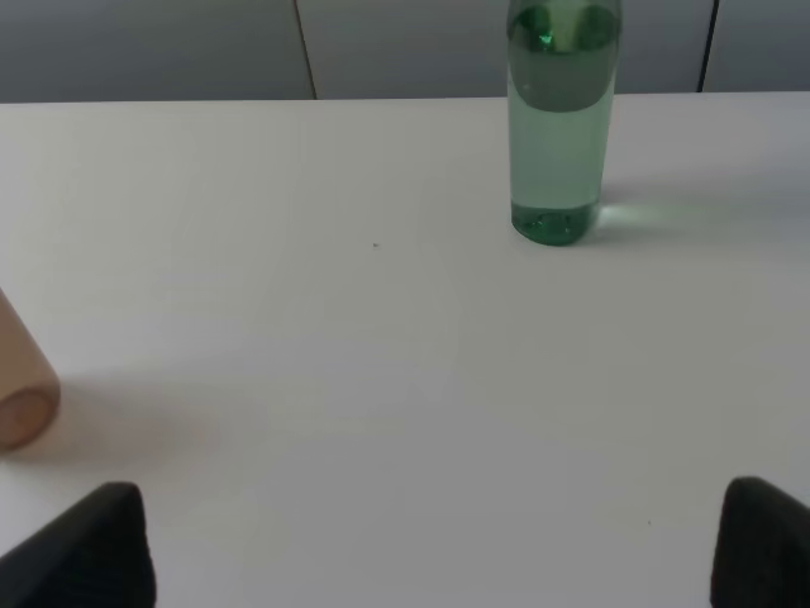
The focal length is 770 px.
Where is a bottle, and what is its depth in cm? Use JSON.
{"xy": [560, 127], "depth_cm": 43.9}
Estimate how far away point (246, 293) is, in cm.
47.7
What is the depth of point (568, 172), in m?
0.467
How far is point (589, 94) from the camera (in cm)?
42.1
